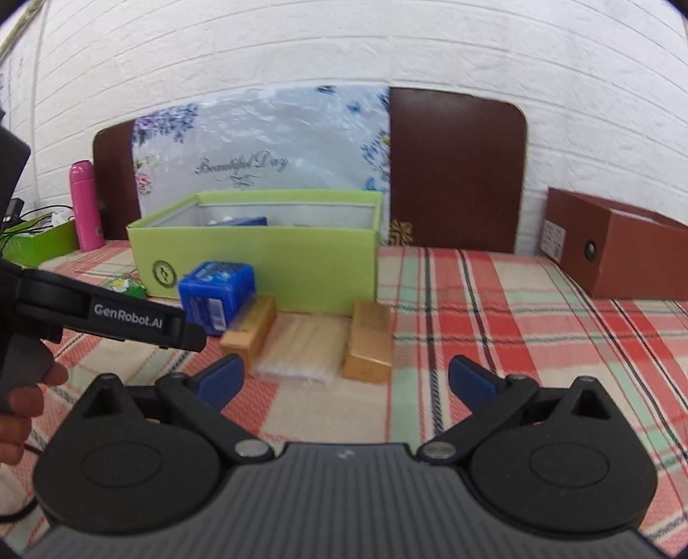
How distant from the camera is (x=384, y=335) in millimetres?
244

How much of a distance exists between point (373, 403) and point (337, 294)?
0.384ft

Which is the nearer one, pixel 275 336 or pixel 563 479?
pixel 563 479

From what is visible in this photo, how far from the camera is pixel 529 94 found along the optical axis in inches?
14.97

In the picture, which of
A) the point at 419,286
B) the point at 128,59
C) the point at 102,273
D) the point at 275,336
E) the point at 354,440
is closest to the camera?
the point at 354,440

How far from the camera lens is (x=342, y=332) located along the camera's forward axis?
0.911 ft

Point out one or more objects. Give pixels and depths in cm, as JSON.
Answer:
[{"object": "brown open box", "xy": [619, 254], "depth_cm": 27.7}, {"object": "gold boxes", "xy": [254, 329], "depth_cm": 23.7}, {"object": "green box", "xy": [258, 258], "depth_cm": 29.0}]

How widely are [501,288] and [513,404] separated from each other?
1.014ft

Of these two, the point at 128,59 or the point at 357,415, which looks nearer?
the point at 357,415

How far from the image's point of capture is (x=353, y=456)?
2.18 inches

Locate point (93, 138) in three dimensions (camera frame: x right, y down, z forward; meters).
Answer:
(-0.576, -0.324, 0.508)

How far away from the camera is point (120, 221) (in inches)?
22.36

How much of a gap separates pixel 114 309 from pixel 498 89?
1.747 feet

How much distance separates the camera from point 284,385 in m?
0.222

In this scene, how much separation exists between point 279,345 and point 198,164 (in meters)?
0.400

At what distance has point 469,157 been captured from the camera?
42.2cm

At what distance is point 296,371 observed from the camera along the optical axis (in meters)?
0.230

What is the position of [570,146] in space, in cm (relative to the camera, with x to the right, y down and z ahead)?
(37.2, -22.0, 39.8)
